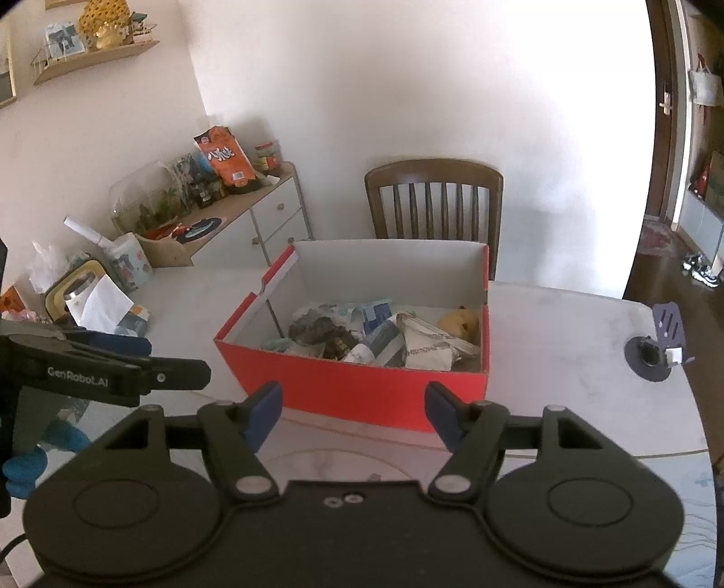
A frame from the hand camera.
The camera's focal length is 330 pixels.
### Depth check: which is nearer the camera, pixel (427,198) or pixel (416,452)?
pixel (416,452)

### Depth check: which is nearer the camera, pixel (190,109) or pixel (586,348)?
pixel (586,348)

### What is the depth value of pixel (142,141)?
approx. 34.1 inches

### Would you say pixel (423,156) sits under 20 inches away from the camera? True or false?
false

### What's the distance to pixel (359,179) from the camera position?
approx. 45.0 inches

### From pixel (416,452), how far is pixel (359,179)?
approx. 40.3 inches

